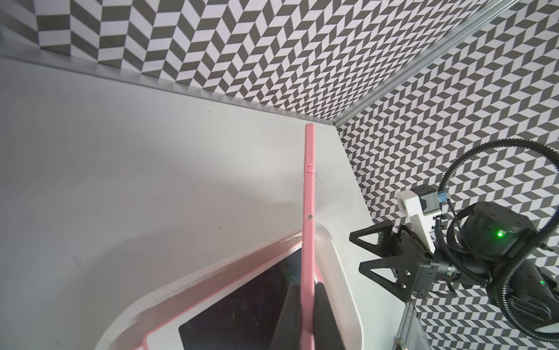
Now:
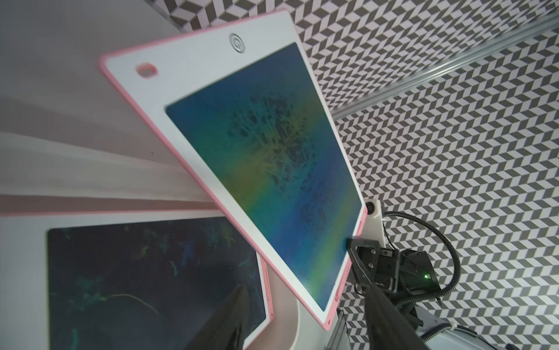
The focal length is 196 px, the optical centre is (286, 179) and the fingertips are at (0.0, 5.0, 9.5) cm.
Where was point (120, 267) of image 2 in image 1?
[223, 334]
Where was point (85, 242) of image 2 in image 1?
[199, 326]
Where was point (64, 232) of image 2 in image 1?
[187, 324]
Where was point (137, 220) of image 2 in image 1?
[224, 295]
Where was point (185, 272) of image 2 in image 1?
[263, 320]
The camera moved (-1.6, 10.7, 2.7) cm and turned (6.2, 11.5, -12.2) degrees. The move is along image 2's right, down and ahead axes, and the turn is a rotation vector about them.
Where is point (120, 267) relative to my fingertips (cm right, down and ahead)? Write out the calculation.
Match in image 1: (223, 334)
Lens distortion: small, but non-square pixels can throw off triangulation
Depth by eye ≈ 17.4 cm
Right of the camera ≈ -14.9 cm
Down from the camera ≈ 7.3 cm
Offset = (right, down, depth) - fingertips = (-14.9, 7.3, 17.4) - (0.0, 5.0, 9.5) = (-14.9, 2.3, 7.9) cm
Between the fingers? no
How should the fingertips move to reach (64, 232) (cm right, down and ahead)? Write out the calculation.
Match in image 1: (187, 324)
Lens distortion: small, but non-square pixels can throw off triangulation
Depth by eye ≈ 14.9 cm
Right of the camera ≈ -17.0 cm
Down from the camera ≈ 3.8 cm
Offset = (right, down, depth) - fingertips = (-17.0, 3.8, 14.9) - (0.0, 5.0, 9.5) = (-17.0, -1.2, 5.4) cm
Between the fingers? no
